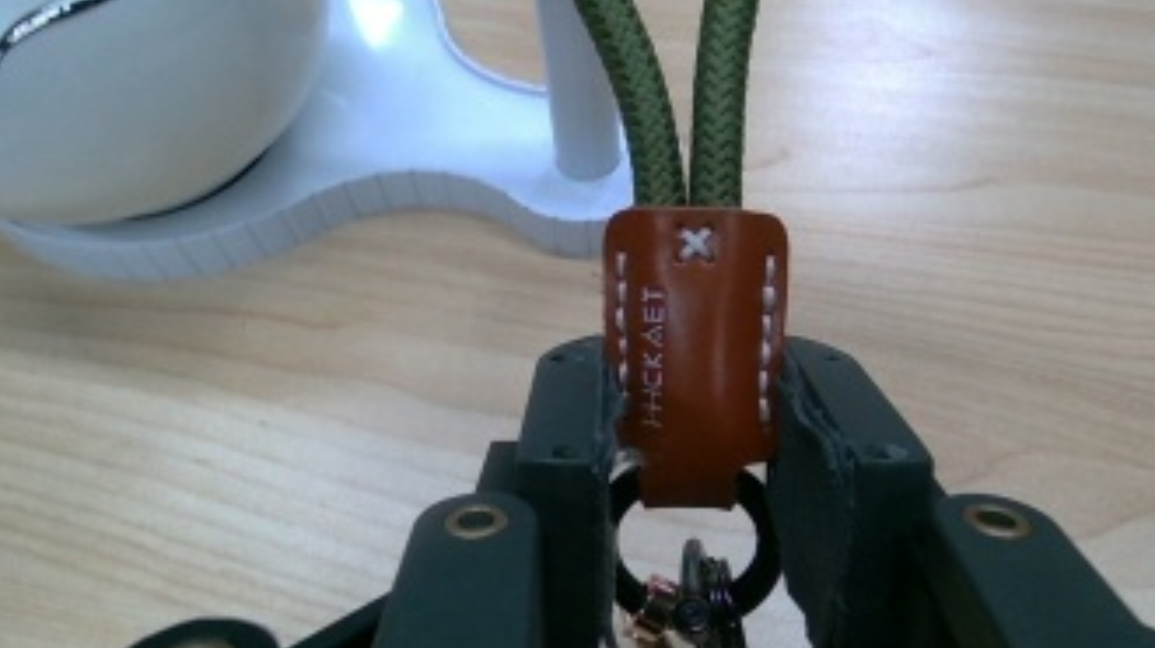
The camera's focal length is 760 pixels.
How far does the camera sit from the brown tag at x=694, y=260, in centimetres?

9.1 centimetres

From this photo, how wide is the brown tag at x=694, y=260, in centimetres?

2.1 centimetres

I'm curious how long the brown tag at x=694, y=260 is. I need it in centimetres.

3.7 centimetres

